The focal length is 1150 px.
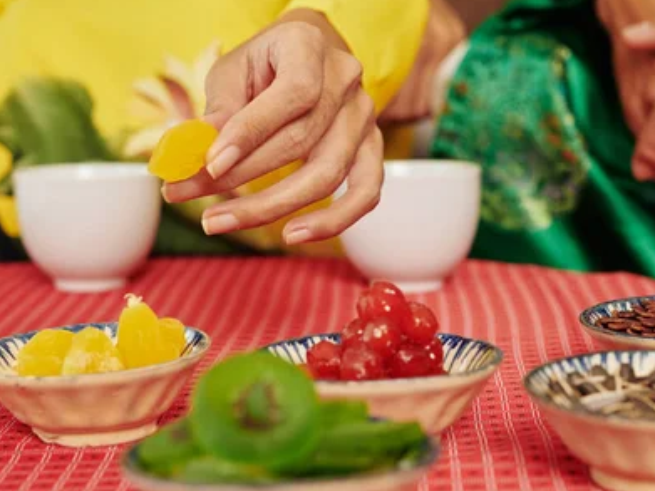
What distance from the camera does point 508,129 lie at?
5.39ft

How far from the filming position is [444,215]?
3.63ft

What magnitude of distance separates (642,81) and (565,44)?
0.23 metres

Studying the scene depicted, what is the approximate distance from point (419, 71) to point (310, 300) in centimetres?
86

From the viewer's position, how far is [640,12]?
148 centimetres

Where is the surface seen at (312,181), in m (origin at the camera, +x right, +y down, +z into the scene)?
(-0.01, -0.05, 0.90)

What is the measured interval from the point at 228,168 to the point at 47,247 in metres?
0.39

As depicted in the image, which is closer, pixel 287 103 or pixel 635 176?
pixel 287 103

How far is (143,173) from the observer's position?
117 centimetres

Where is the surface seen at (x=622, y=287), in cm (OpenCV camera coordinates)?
(28, 4, 108)

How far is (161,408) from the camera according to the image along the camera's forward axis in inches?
26.8

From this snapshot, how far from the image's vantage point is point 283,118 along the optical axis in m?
0.86

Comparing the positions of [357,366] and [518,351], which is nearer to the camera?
[357,366]

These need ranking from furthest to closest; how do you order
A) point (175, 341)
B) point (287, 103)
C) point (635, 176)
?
point (635, 176), point (287, 103), point (175, 341)

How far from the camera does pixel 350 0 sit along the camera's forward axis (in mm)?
1273

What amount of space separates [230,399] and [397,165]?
0.72 meters

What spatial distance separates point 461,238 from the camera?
1120 millimetres

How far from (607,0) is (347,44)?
0.47 m

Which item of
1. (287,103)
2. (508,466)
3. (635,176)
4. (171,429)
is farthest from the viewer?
(635,176)

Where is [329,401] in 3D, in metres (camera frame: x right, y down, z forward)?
(0.00, 0.07, 0.51)

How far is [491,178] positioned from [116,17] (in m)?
0.59

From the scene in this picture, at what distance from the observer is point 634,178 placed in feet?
5.14

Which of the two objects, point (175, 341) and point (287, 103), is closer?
point (175, 341)
